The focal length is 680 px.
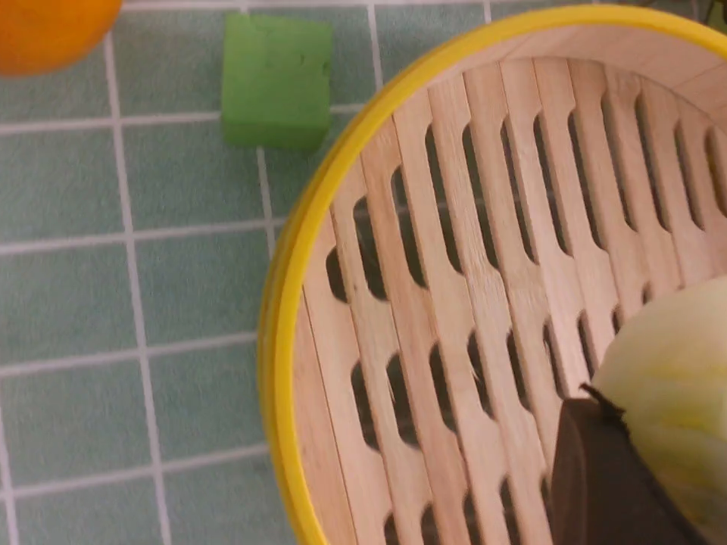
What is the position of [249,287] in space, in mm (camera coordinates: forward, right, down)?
(250, -41, 5)

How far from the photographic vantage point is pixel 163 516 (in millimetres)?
242

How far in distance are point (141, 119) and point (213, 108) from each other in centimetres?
2.5

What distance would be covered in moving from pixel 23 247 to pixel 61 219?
0.61 inches

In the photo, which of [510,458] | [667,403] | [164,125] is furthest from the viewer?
[164,125]

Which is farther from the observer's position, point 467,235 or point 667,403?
point 467,235

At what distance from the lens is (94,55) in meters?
0.246

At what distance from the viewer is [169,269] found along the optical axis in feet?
0.807

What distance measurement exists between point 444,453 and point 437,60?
0.402ft

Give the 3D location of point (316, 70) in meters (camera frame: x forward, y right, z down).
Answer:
(0.220, -0.015, -0.065)

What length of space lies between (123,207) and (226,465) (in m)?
0.098

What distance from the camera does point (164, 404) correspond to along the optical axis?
0.244 m

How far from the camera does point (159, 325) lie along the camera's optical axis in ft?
0.803

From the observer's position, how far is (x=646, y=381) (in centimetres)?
11.4

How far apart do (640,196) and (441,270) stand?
3.01 inches

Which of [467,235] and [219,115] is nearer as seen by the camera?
[467,235]

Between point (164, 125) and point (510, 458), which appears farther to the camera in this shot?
point (164, 125)

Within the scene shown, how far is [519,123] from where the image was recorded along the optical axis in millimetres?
231

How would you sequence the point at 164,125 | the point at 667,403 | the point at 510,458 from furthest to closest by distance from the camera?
the point at 164,125 → the point at 510,458 → the point at 667,403

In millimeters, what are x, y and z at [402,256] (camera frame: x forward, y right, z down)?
(221, 13, -5)

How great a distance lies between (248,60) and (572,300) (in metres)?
0.132

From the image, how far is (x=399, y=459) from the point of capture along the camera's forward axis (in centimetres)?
21.6

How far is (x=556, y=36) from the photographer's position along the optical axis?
0.688ft
